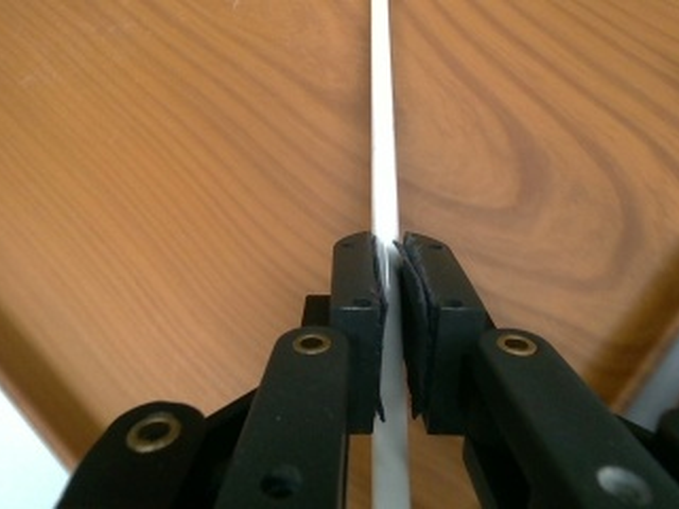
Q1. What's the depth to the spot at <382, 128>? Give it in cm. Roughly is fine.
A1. 12 centimeters.

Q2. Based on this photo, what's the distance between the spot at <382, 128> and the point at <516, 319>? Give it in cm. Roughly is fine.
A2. 6 centimeters.

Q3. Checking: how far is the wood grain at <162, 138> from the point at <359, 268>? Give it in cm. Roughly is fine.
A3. 8 centimeters.

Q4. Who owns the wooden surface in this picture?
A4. I can't tell who owns it from the photo.

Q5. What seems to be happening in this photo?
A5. A gripper seems to be grasping, or about to grasp, a long, thin white object over a wooden surface.

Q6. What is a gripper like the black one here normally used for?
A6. Grasping and holding objects

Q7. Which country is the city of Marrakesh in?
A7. Morocco

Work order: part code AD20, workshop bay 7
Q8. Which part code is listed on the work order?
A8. The part code listed is AD20.

